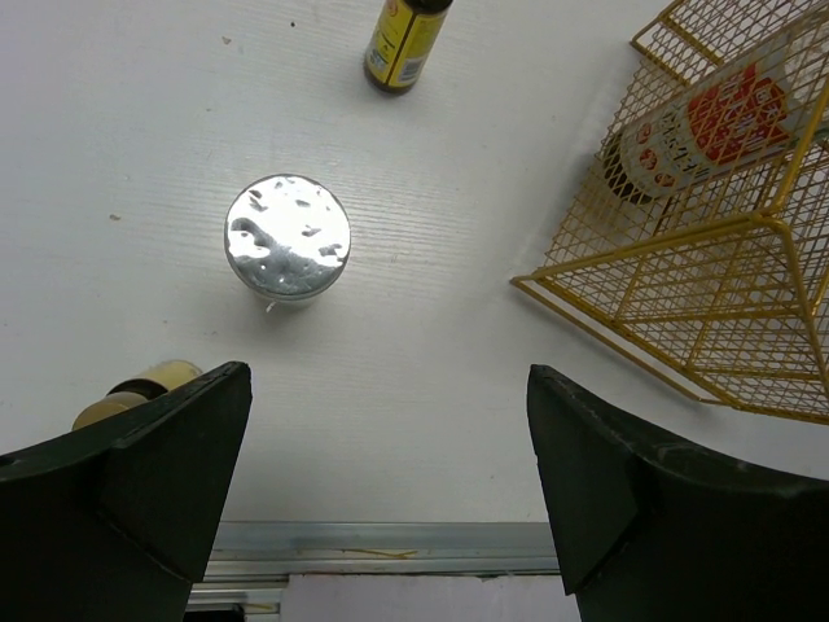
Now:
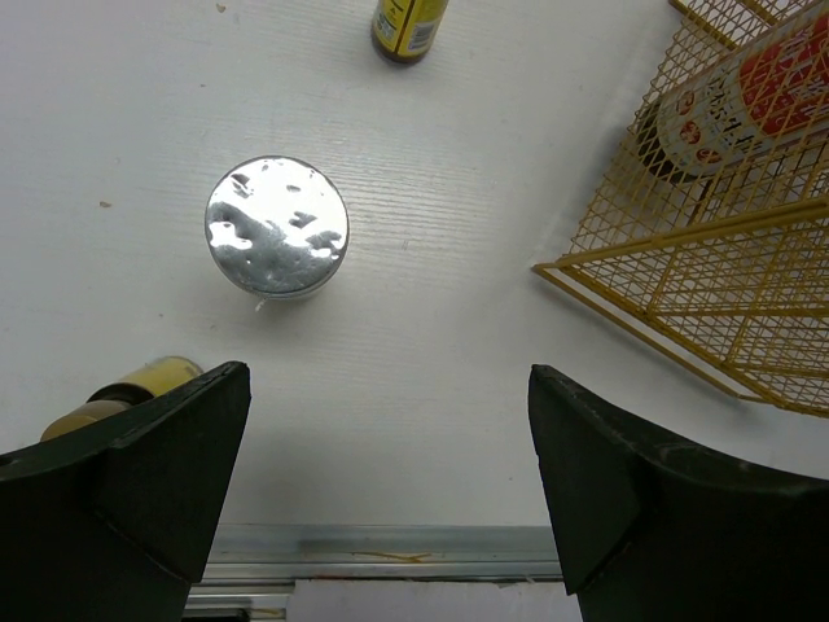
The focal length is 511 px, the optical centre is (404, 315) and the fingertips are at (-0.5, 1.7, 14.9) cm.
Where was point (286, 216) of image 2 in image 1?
[297, 227]
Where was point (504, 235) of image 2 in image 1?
[485, 250]
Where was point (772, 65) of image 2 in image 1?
[713, 103]
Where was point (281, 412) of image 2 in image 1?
[279, 414]
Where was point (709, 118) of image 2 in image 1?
[663, 147]
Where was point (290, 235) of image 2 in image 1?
[300, 243]
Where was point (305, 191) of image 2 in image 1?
[313, 205]
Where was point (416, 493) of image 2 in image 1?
[404, 491]
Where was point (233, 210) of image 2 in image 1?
[249, 221]
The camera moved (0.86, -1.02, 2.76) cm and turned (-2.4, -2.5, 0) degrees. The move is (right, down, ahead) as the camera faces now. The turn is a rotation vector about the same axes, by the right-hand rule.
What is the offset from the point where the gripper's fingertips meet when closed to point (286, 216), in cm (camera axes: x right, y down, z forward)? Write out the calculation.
Same point in image 1: (297, 227)
Lens distortion: small
With the camera's turn undone = (297, 227) rotated by (2.4, 2.5, 0) degrees = (319, 206)
Parallax in x = 319 - 286 = 33 px
Pixels from centre = 319 - 404 = -85 px
Depth = (focal length * move right - pixels from centre * move ahead) / parallax = (511 * 0.86 - (-85) * 2.76) / 33 = (439.46 - (-234.6)) / 33 = 674.06 / 33 = 20.4 cm
Right of the camera = (x - centre x) * depth / focal length = (286 - 404) * 20.4 / 511 = -4.7 cm
Down from the camera = (y - centre y) * depth / focal length = (216 - 315) * 20.4 / 511 = -4.0 cm
Offset = (right, down, depth) - fingertips = (-4.7, -4.0, 20.4) - (-0.5, 1.7, 14.9) = (-4.2, -5.7, 5.5) cm
Would closing now pinch that exact spot? no
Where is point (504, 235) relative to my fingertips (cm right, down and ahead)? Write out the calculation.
Same point in image 1: (485, 250)
Lens distortion: small
With the camera's turn undone = (485, 250) rotated by (2.4, 2.5, 0) degrees = (509, 228)
Parallax in y = 228 - 235 = -7 px, too small to triangulate
Depth ~ 37.9 cm
Right of the camera = (x - centre x) * depth / focal length = (504 - 404) * 37.9 / 511 = 7.4 cm
Down from the camera = (y - centre y) * depth / focal length = (235 - 315) * 37.9 / 511 = -5.9 cm
Offset = (right, down, depth) - fingertips = (7.4, -5.9, 37.9) - (-0.5, 1.7, 14.9) = (7.9, -7.6, 23.0) cm
Would closing now pinch that exact spot? no
